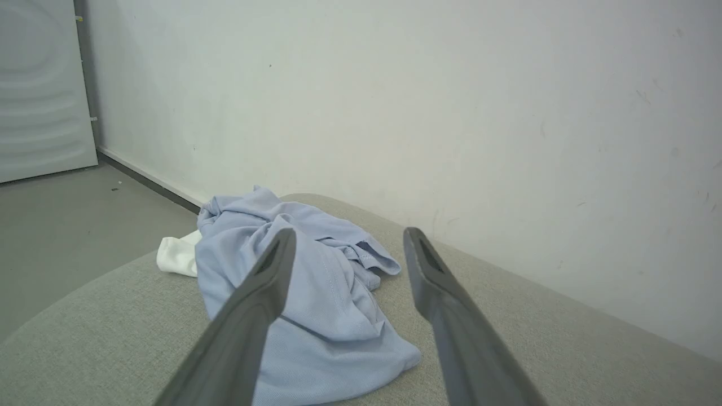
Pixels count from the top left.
The image puts the garment at (x=333, y=305) at a depth of 10.2 in.
Relative to the camera, pixel (x=197, y=69) sits at a depth of 32.2 in.
From the viewpoint of this photo, pixel (x=229, y=53) is 29.4 in away.
The depth gap between pixel (x=334, y=172) and the farther pixel (x=135, y=168) is 17.5 in.
The garment at (x=333, y=305) and pixel (x=317, y=362) sit about 2.0 in from each other.
Relative to the camera, pixel (x=466, y=266) sits at a depth of 16.6 in.
With pixel (x=317, y=362) set to zero depth, pixel (x=207, y=212) sits at 5.5 in.
